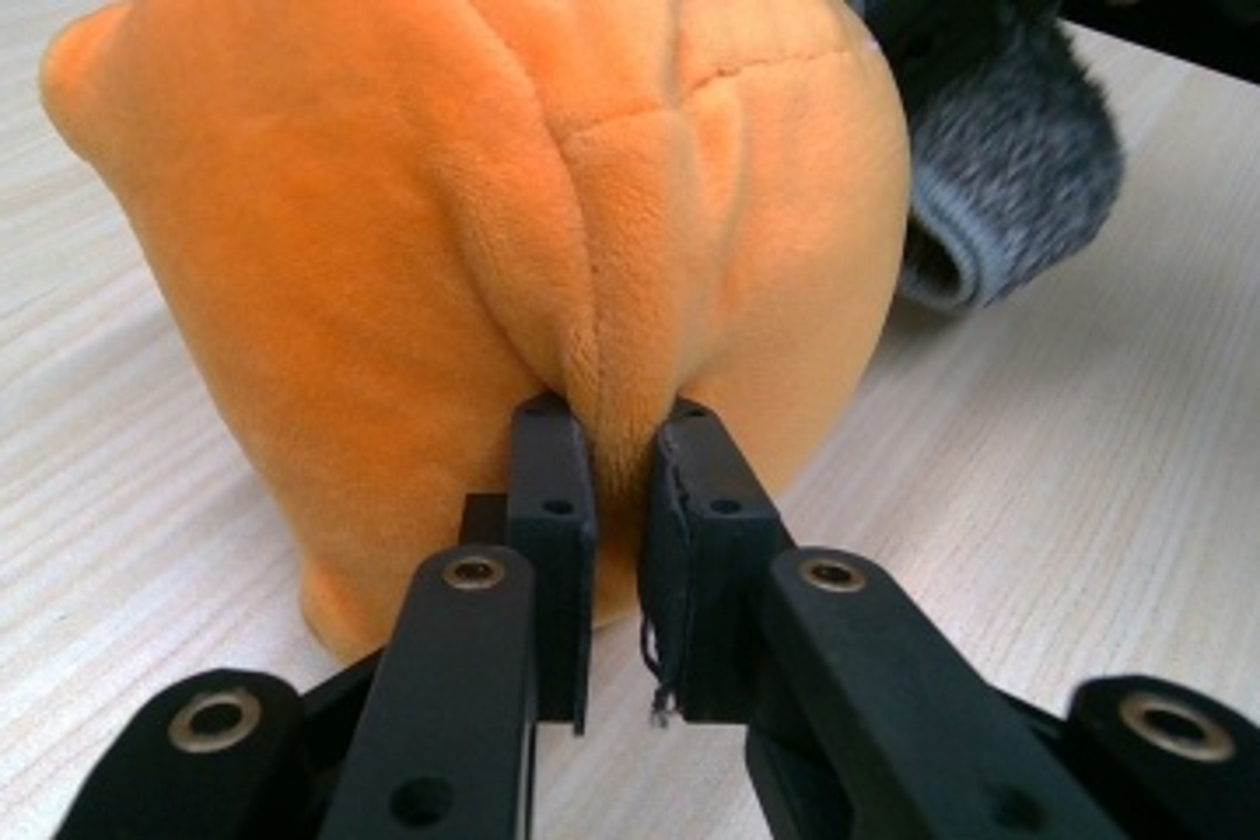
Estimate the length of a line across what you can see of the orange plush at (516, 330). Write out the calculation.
True span ≈ 10.0 cm
Opposite edges: (183, 330), (880, 330)
Span in the image = 880 - 183 = 697 px
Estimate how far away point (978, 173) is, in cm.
15.7
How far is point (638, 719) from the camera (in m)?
0.137
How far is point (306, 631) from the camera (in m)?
0.143
